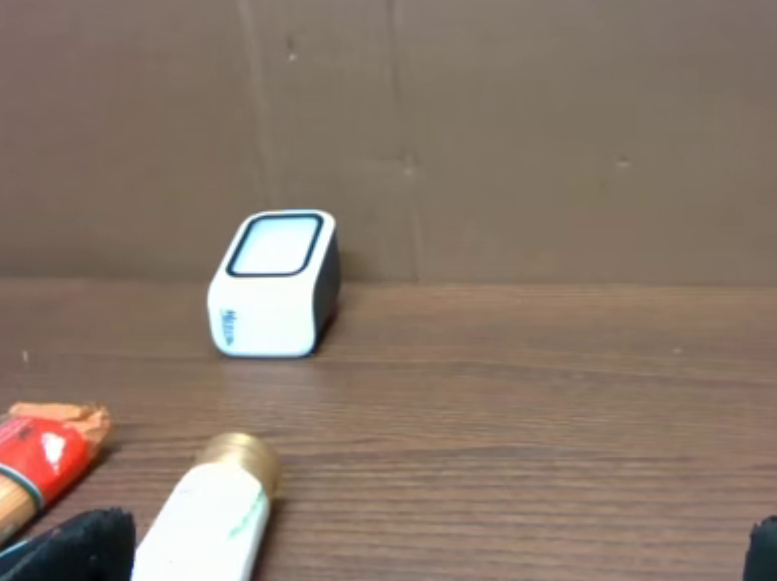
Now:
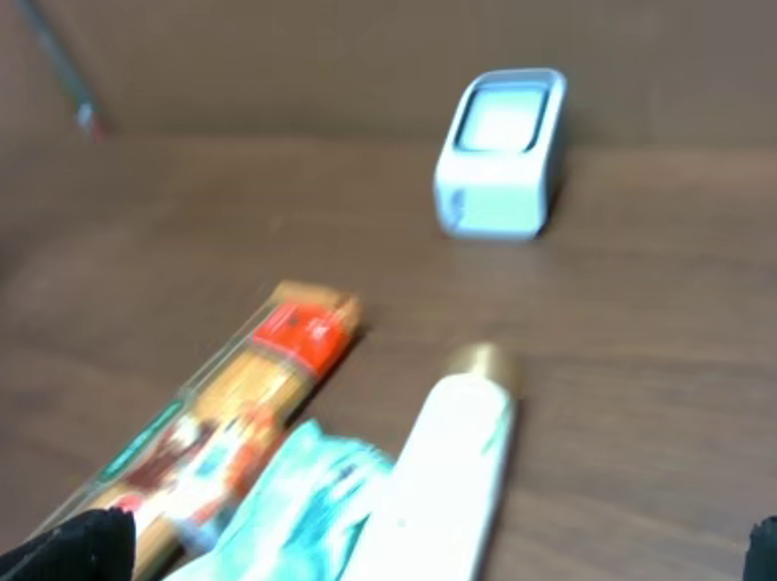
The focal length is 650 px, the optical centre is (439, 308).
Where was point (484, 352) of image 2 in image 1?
[239, 441]
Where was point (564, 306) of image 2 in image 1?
[331, 412]
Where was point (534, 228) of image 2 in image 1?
[307, 346]
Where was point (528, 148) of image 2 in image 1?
[300, 270]
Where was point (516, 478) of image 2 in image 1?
[266, 575]
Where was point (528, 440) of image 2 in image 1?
[285, 536]
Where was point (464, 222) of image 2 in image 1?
[235, 340]
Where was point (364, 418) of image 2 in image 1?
hidden
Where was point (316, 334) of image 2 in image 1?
[49, 449]
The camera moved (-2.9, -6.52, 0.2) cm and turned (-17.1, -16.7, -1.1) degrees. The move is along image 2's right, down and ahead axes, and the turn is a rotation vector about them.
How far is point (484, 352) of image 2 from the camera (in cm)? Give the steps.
Match in image 1: (239, 441)
Lens distortion: small
Without the rotation = (239, 441) rotated by (17.1, 16.7, 1.1) degrees = (437, 240)
Shift in y = 240 - 352 = -112 px
Pixels from centre = 240 - 308 = -68 px
Depth = (focal length * move down - pixels from centre * move ahead) / shift = (650 * (-6.52) - (-68) * 0.2) / (-112) = (-4238 - (-13.6)) / (-112) = -4224.4 / (-112) = 37.7 cm
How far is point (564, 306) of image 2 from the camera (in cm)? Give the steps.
Match in image 1: (331, 412)
Lens distortion: small
Without the rotation = (331, 412) rotated by (17.1, 16.7, 1.1) degrees = (523, 215)
Shift in y = 215 - 306 = -91 px
Pixels from centre = 215 - 308 = -93 px
Depth = (focal length * move down - pixels from centre * move ahead) / shift = (650 * (-6.52) - (-93) * 0.2) / (-91) = (-4238 - (-18.6)) / (-91) = -4219.4 / (-91) = 46.4 cm
